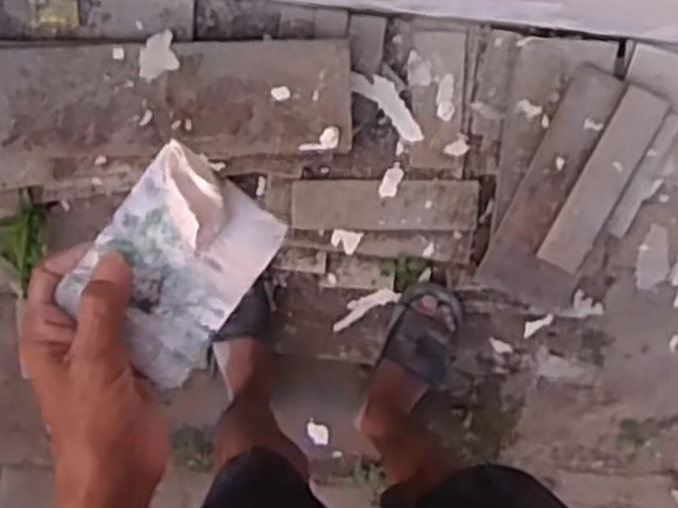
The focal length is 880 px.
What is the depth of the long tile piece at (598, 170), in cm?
131.9
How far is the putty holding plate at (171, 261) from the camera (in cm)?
45.4
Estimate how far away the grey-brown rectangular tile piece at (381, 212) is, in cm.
133.4
